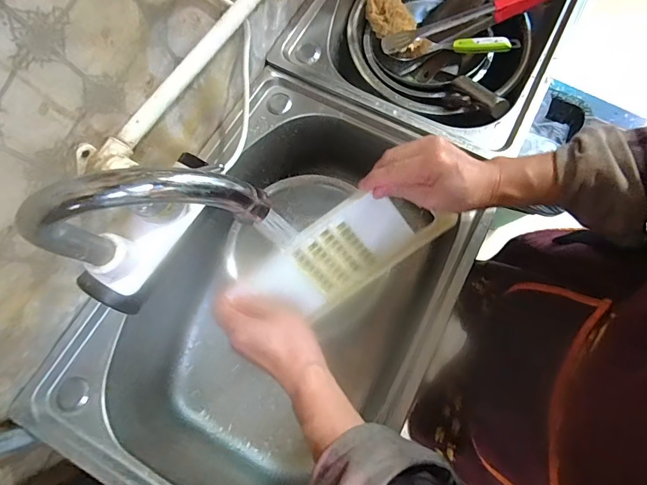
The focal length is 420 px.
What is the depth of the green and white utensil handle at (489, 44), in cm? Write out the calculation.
Endpoints: (451, 46), (518, 44)
Real size ≈ 12.3 cm
Size in pixels = √((518 − 451)² + (46 − 44)²) = 67 px
Distance = focal length × real size ÷ size in pixels = 420 × 12.3 ÷ 67 = 77.1 cm
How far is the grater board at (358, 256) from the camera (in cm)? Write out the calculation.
Endpoints: (233, 291), (455, 217)
Real size ≈ 26.7 cm
Size in pixels = √((455 − 233)² + (291 − 217)²) = 234 px
Distance = focal length × real size ÷ size in pixels = 420 × 26.7 ÷ 234 = 47.9 cm
